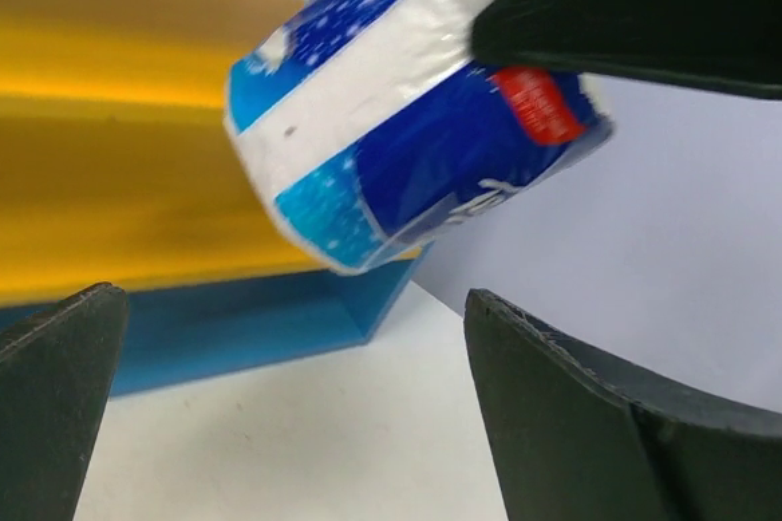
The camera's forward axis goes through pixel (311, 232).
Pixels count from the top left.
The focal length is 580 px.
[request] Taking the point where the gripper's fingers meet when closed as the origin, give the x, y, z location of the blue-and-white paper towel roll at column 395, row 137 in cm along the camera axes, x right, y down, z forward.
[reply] (3.2, -4.7, 3.5)
